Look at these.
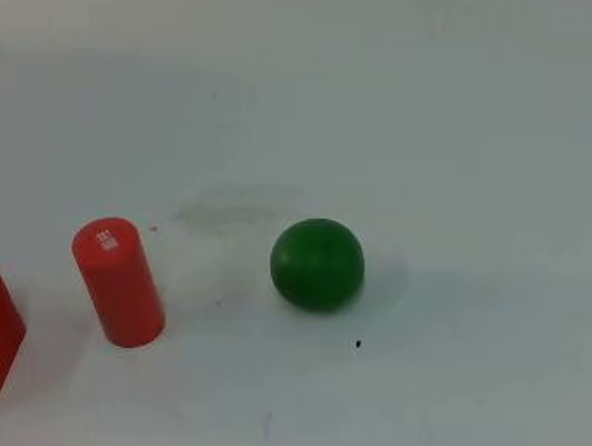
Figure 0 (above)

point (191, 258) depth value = 0.534 m.
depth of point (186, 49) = 0.658 m.
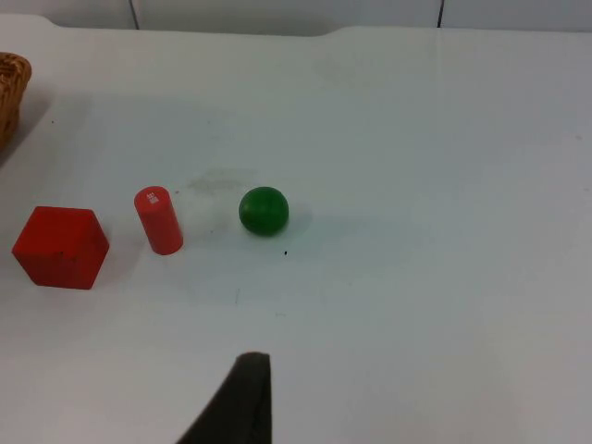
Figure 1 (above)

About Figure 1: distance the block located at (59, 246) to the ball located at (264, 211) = 0.163 m.
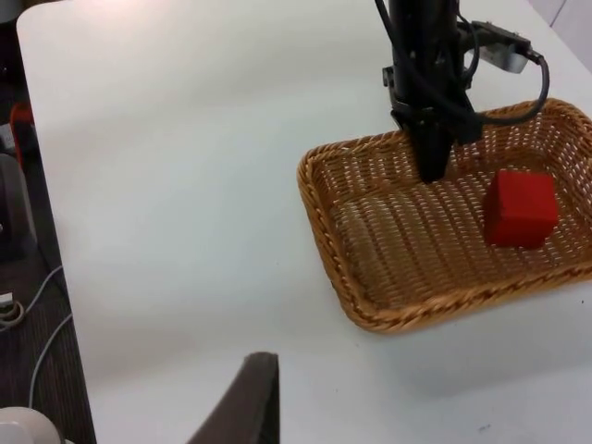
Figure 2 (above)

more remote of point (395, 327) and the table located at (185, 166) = The table located at (185, 166).
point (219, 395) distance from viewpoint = 0.480 m.
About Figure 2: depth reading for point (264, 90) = 0.673 m.
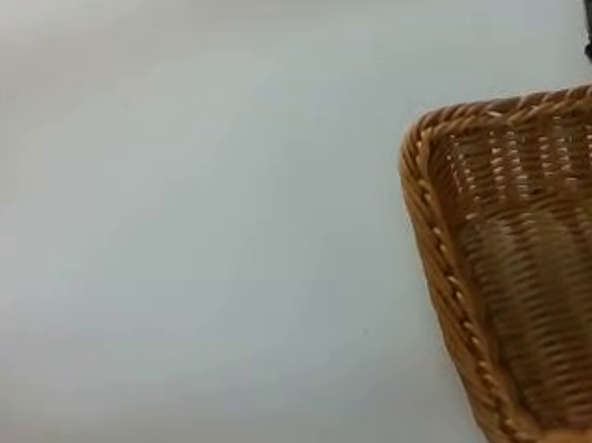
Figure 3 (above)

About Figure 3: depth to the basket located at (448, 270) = 0.508 m.
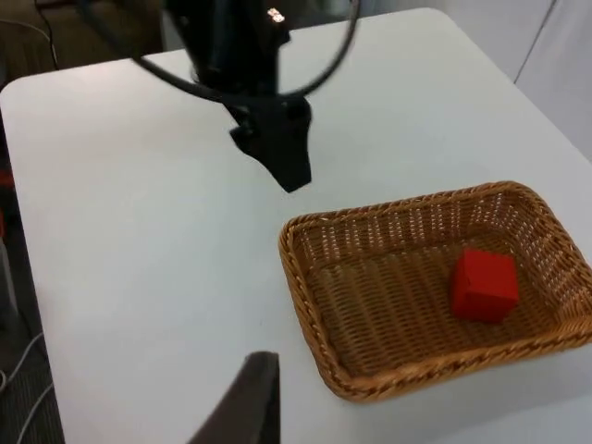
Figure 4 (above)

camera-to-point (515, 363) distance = 0.564 m.
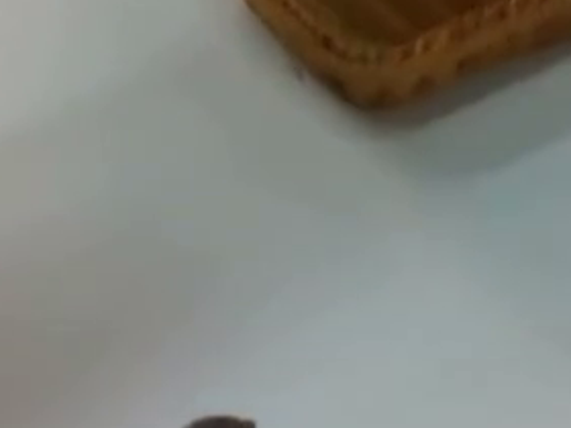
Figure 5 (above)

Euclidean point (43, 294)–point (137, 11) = 0.207 m.
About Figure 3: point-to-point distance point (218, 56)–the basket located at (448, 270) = 0.216 m.
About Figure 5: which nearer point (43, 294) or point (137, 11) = Point (43, 294).
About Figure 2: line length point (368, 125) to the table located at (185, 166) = 0.219 m.
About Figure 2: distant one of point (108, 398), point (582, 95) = Point (582, 95).
